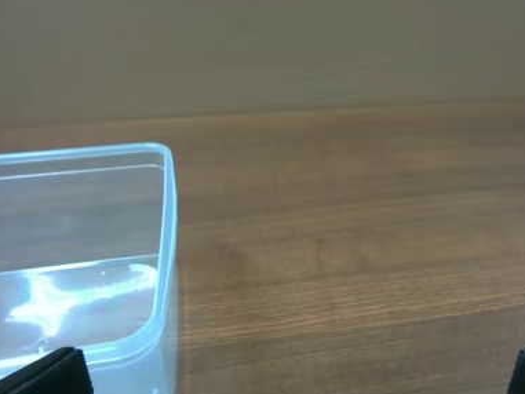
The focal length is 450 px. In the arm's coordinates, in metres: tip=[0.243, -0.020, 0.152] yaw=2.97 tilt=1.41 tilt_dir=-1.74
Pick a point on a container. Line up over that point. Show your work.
Container: at (19, 240)
Where the gripper would land: below the picture
Error right in the picture ≈ -0.225 m
Error up in the picture ≈ 0.216 m
Picture right, in the arm's axes = (cos(yaw), sin(yaw)) = (cos(2.97), sin(2.97)) = (-0.985, 0.171)
Picture up, in the arm's axes = (-sin(yaw), cos(yaw)) = (-0.171, -0.985)
Move = error right · picture right + error up · picture up = -0.225 · (-0.985, 0.171) + 0.216 · (-0.171, -0.985) = (0.185, -0.251) m
New position = tip + move = (0.243, -0.020) + (0.185, -0.251) = (0.428, -0.271) m
Distance to move = √(0.185² + (-0.251)²) = 0.312 m
Lined up already (within 0.02 m)? 0.312 ≥ 0.02, so no
